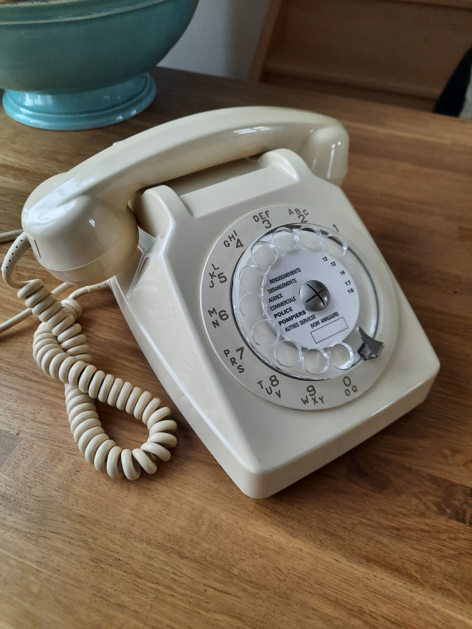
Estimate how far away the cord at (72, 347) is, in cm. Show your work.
Edges: (22, 232), (140, 475)
Actual size ~ 15.3 cm
Size in pixels = sqrt((140 - 22)**2 + (475 - 232)**2) = 270 px
Focal length ~ 450 px
Depth = focal length * actual size / size in pixels = 450 * 15.3 / 270 = 25.5 cm
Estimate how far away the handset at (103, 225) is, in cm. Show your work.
Edges: (28, 242), (335, 121)
Actual size ~ 21.6 cm
Size in pixels = sqrt((335 - 28)**2 + (242 - 121)**2) = 330 px
Depth = focal length * actual size / size in pixels = 450 * 21.6 / 330 = 29.5 cm
